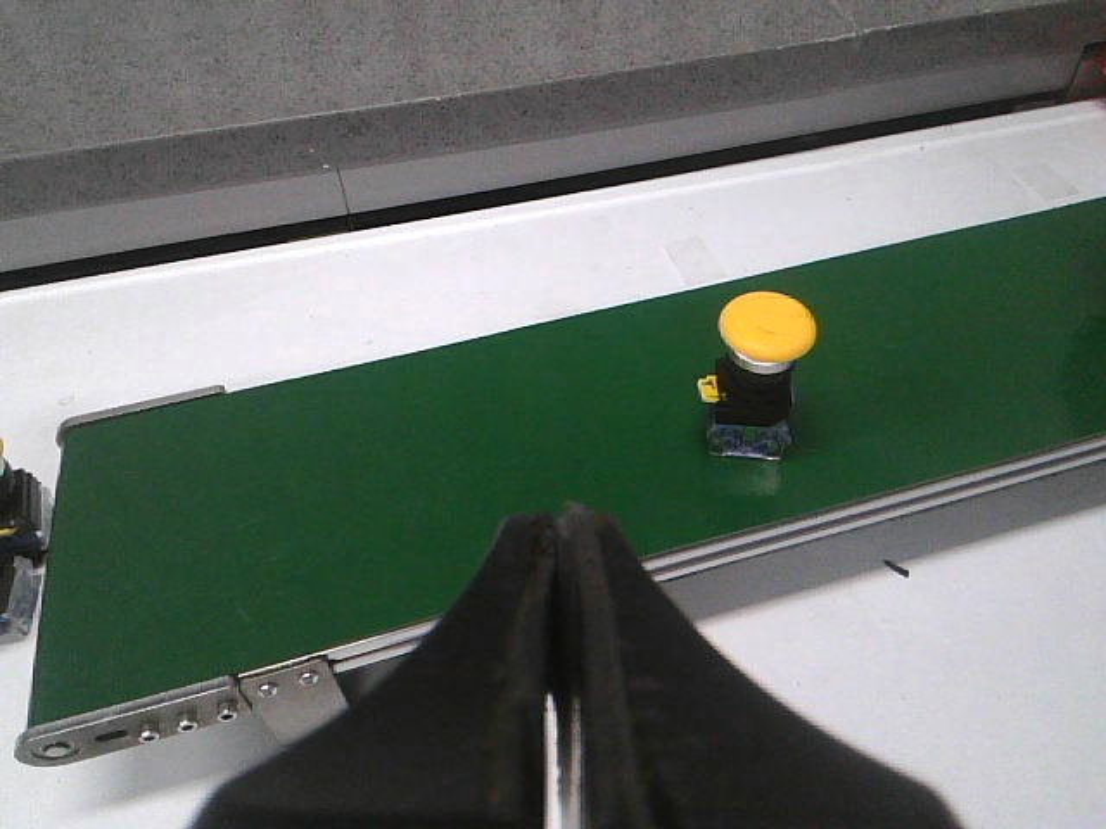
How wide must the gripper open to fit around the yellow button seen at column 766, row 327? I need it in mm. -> 38 mm or so.
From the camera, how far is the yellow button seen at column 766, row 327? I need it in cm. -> I'd estimate 34.3 cm.
